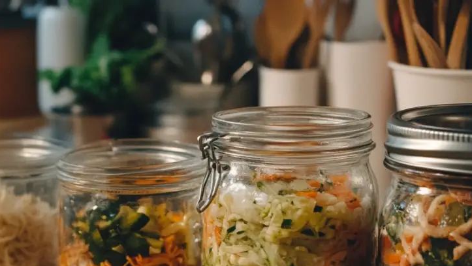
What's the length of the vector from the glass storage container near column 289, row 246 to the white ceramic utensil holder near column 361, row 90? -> ~32.3 centimetres
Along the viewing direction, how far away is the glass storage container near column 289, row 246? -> ~84.4 centimetres
